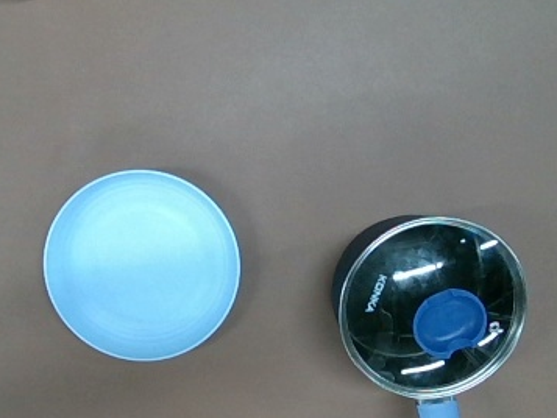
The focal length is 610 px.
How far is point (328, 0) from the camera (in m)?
0.570
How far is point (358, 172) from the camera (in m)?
0.604
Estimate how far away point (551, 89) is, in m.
0.580
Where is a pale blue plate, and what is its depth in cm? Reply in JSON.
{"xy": [142, 267], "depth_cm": 62.8}
